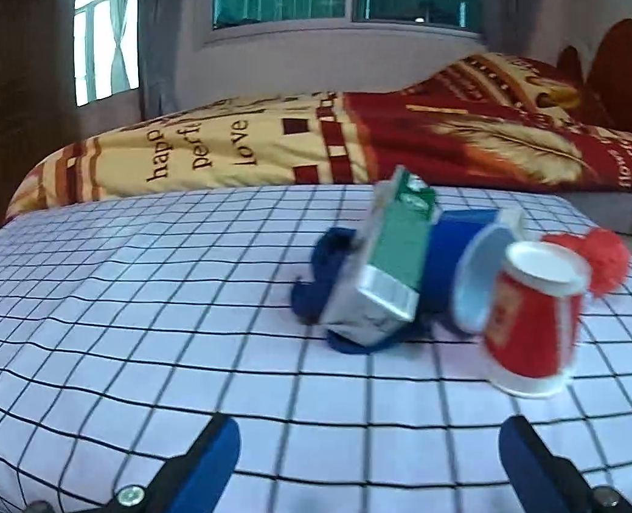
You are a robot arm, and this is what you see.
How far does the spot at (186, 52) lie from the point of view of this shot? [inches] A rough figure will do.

~75 in

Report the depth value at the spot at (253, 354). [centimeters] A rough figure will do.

~25 cm

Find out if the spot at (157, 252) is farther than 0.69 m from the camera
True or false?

false

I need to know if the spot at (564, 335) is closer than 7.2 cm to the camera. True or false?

false

